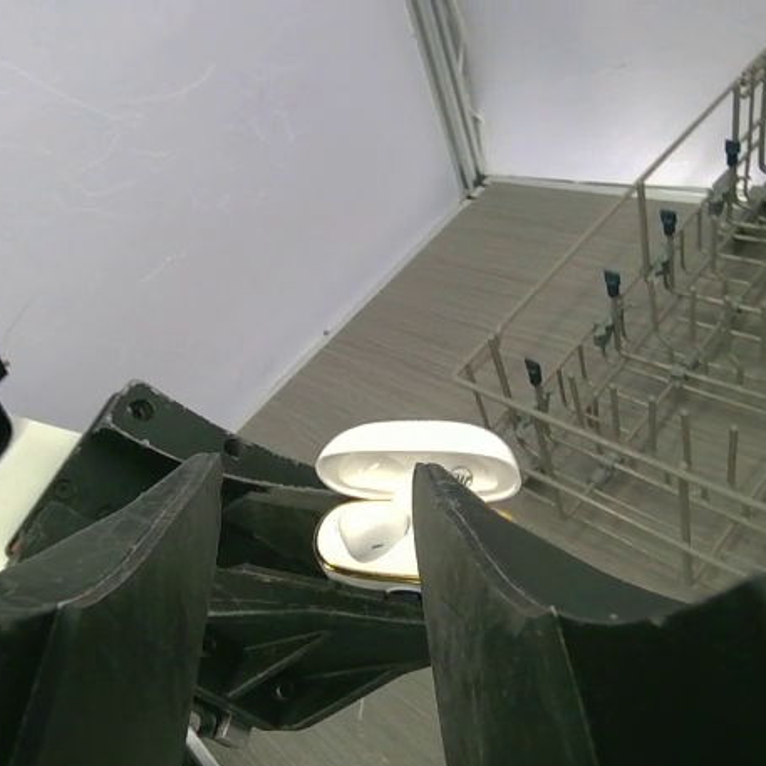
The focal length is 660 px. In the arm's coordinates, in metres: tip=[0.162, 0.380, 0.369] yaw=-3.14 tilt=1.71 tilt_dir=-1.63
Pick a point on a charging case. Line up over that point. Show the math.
Charging case: pixel (366, 548)
Spot straight below the gripper: (363, 555)
Error right in the image ≈ 0.001 m
Error up in the image ≈ 0.001 m
Image right, in the arm's axes = (cos(yaw), sin(yaw)) = (cos(-3.14), sin(-3.14)) = (-1.000, -0.002)
Image up, in the arm's axes = (-sin(yaw), cos(yaw)) = (0.002, -1.000)
Move = error right × image right + error up × image up = 0.001 × (-1.000, -0.002) + 0.001 × (0.002, -1.000) = (-0.001, -0.001) m
Goal = tip + move = (0.162, 0.380) + (-0.001, -0.001) = (0.161, 0.379) m
Distance to move = √((-0.001)² + (-0.001)²) = 0.001 m
Lined up before moving (within 0.02 m)? 0.001 < 0.02, so yes
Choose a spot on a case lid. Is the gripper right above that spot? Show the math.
Case lid: pixel (369, 461)
Spot straight below the gripper: (363, 555)
Error right in the image ≈ 0.008 m
Error up in the image ≈ 0.017 m
Image right, in the arm's axes = (cos(yaw), sin(yaw)) = (cos(-3.14), sin(-3.14)) = (-1.000, -0.002)
Image up, in the arm's axes = (-sin(yaw), cos(yaw)) = (0.002, -1.000)
Move = error right × image right + error up × image up = 0.008 × (-1.000, -0.002) + 0.017 × (0.002, -1.000) = (-0.008, -0.017) m
Goal = tip + move = (0.162, 0.380) + (-0.008, -0.017) = (0.154, 0.363) m
Distance to move = √((-0.008)² + (-0.017)²) = 0.019 m
Lined up (within 0.02 m)? 0.019 < 0.02, so yes
